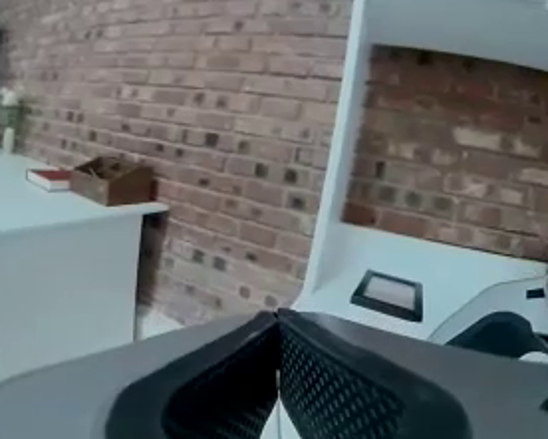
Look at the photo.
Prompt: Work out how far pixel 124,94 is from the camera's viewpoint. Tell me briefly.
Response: Somewhere near 91.5 centimetres.

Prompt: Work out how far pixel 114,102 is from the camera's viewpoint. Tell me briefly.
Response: Somewhere near 93.4 centimetres.

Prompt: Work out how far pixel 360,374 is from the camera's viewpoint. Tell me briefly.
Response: Somewhere near 7.4 centimetres.

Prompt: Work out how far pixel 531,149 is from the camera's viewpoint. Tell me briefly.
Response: Somewhere near 56.7 centimetres.

